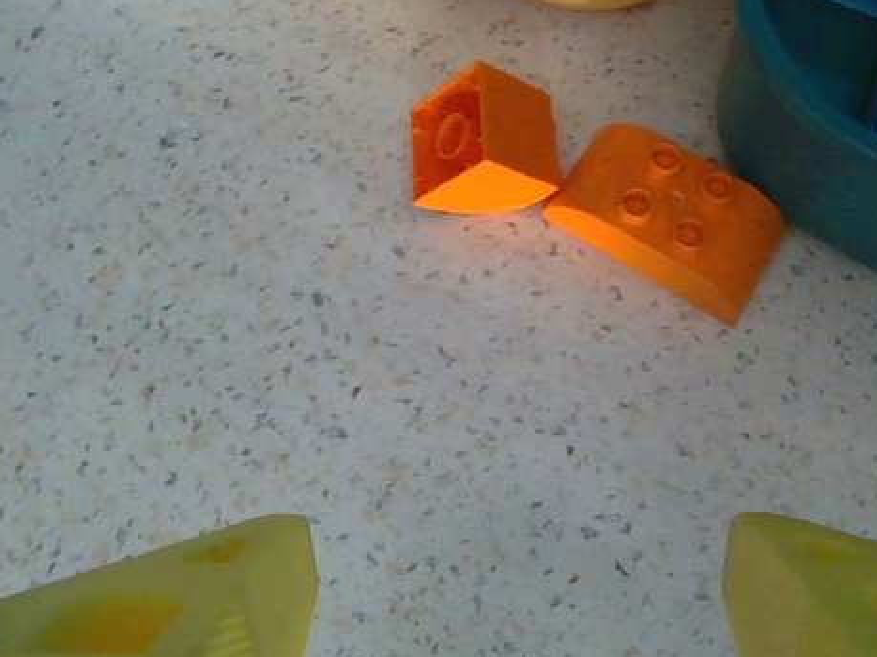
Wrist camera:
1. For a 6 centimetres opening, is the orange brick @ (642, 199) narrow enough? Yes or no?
Yes.
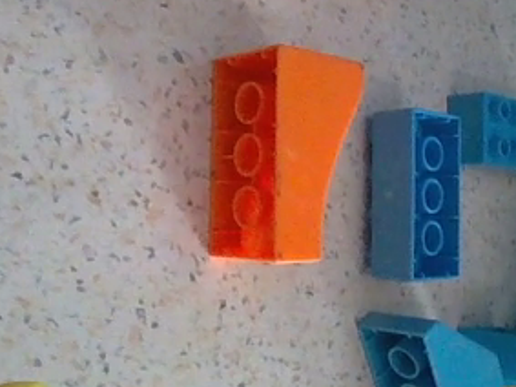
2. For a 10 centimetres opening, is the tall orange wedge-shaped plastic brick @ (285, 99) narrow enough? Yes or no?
Yes.
